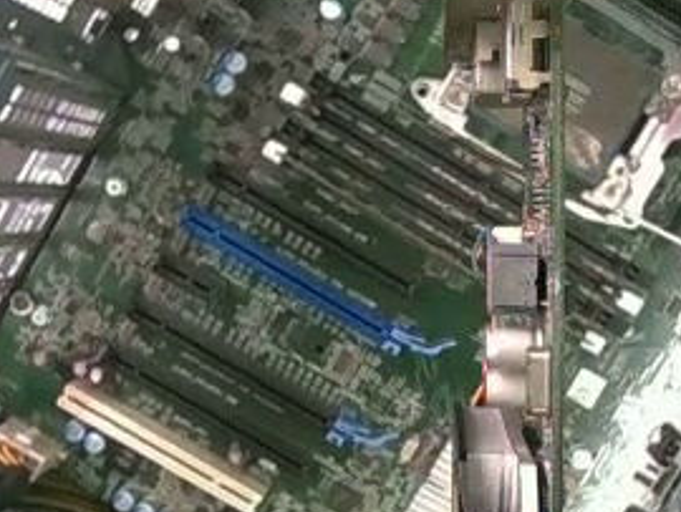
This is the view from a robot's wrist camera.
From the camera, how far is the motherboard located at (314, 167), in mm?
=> 383
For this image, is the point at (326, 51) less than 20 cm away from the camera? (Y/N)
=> N
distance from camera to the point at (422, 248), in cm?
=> 38.3
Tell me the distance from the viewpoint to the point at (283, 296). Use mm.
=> 391
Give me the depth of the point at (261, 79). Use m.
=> 0.385
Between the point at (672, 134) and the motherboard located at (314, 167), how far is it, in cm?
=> 13.7
